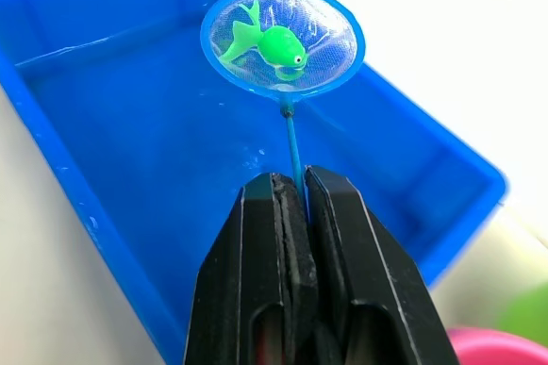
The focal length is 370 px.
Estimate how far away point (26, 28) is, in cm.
24.7
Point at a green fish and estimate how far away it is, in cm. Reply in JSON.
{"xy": [278, 44], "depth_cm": 16.4}
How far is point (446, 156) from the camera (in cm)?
21.3
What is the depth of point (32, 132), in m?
0.176
